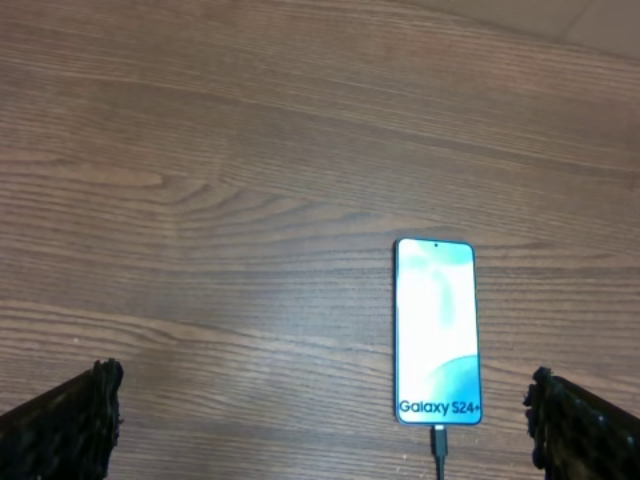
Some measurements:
Give me the range from the camera to pixel [246, 178]. Use cm. Round it. Leave out the unit.

39

Give me the range from the camera to pixel [0, 388]. Use cm. Round it. Leave out the unit.

32

Give me the range from the camera to pixel [158, 91]. Use cm. Round it. Leave out the unit.

40

